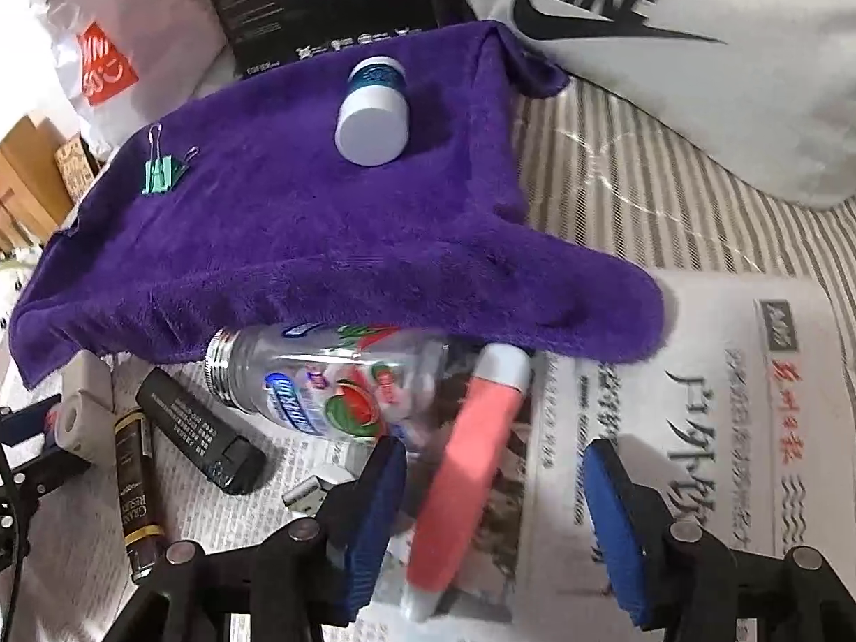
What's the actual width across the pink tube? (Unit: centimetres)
I'd put it at 1.6 cm.
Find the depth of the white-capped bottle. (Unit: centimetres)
Roughly 17.6 cm from the viewpoint.
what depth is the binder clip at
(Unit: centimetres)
23.1 cm.
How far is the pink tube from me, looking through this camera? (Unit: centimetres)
About 11.6 cm from the camera.
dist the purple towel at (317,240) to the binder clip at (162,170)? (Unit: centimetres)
That's roughly 19.0 cm.
